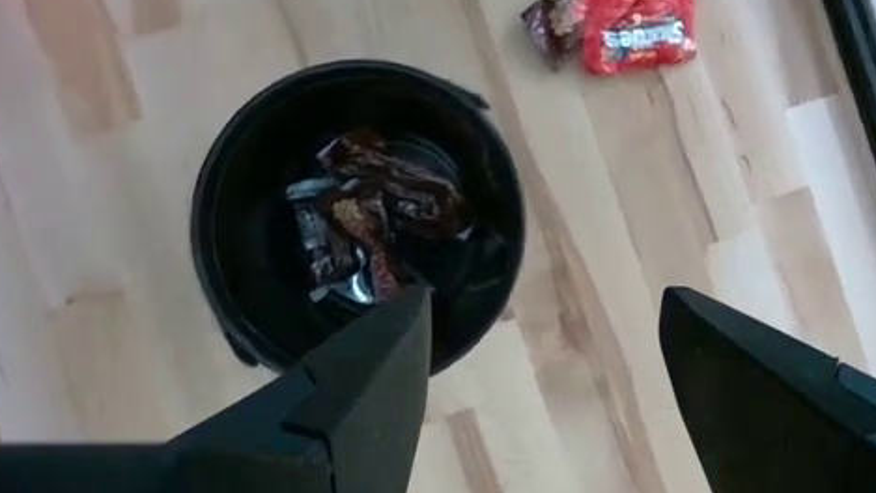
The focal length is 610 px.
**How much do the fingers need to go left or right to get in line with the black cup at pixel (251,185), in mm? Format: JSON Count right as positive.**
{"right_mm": -141}

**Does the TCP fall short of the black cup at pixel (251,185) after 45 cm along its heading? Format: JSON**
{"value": false}

